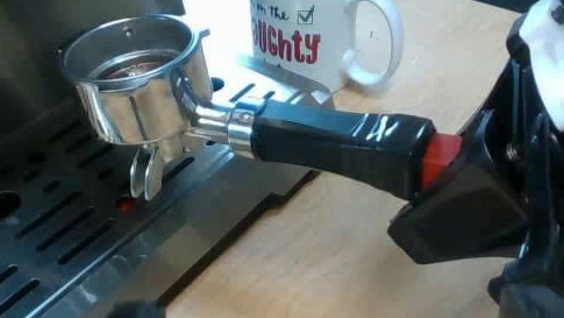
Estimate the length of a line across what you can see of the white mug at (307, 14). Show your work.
Physical size ≈ 10.8 cm
Endpoints: (251, 18), (397, 8)
Size in the image = sqrt((397 - 251)^2 + (18 - 8)^2) = 146 px
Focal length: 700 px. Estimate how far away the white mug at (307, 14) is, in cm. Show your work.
Depth = focal length * physical size / size in the image = 700 * 10.8 / 146 = 51.8 cm
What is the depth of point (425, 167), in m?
0.25
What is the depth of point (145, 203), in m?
0.37
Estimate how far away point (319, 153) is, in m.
0.28
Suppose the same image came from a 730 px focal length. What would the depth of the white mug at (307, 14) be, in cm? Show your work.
Depth = focal length * physical size / size in the image = 730 * 10.8 / 146 = 54.0 cm
